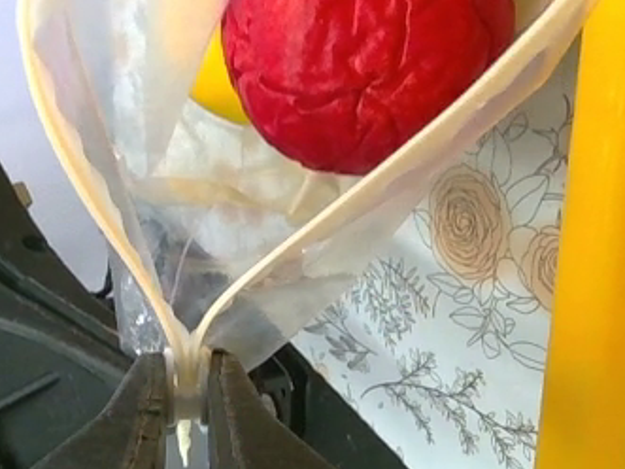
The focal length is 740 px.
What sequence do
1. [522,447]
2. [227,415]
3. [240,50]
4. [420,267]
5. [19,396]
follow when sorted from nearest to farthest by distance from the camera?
1. [227,415]
2. [240,50]
3. [19,396]
4. [522,447]
5. [420,267]

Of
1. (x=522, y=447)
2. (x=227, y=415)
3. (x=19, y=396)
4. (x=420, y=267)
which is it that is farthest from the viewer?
(x=420, y=267)

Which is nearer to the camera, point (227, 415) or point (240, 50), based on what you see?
point (227, 415)

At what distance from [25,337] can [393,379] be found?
0.579 ft

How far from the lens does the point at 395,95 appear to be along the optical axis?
0.152 metres

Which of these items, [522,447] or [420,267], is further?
[420,267]

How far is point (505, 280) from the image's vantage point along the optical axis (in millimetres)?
249

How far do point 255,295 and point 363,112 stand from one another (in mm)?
43

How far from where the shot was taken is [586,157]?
5.26 inches

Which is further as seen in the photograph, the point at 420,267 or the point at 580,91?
the point at 420,267

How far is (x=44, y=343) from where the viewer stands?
0.175 metres

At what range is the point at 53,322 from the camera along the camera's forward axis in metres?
0.179

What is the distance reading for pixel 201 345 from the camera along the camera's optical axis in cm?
14.4

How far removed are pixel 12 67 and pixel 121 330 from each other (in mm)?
544

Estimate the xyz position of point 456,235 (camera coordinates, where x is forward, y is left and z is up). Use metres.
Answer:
(0.268, -0.049, -0.001)

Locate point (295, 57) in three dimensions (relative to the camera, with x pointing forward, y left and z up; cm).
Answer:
(15.4, 0.4, 3.6)

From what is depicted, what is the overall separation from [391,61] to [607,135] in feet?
0.139

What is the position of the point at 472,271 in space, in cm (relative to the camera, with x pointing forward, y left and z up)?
(26.2, -5.3, -1.3)

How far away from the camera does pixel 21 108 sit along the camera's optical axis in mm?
654

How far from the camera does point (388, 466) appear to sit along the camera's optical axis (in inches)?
12.95

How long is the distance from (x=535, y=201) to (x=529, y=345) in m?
0.045

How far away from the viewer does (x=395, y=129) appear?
6.14 inches

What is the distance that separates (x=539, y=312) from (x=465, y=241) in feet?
0.122
